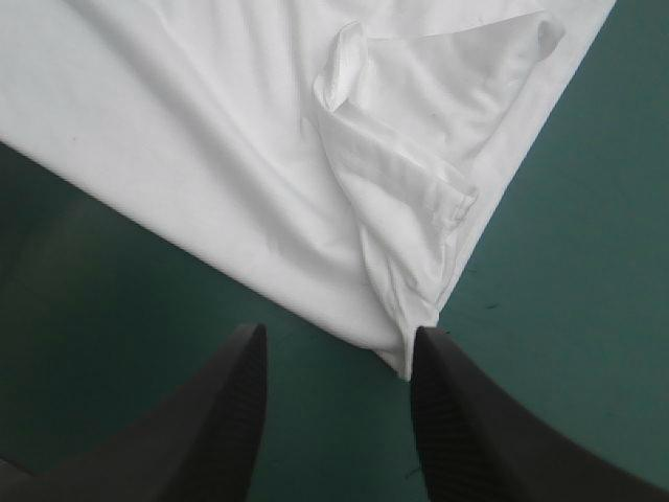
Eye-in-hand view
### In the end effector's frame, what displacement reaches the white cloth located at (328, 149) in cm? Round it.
0 centimetres left, 1 centimetre up and 20 centimetres forward.

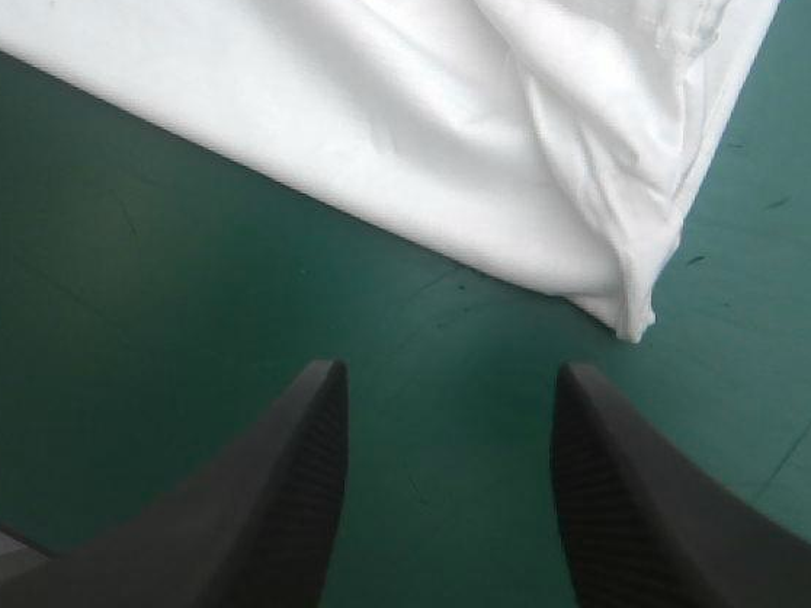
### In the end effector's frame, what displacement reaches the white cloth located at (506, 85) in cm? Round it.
2 centimetres right, 3 centimetres up and 15 centimetres forward.

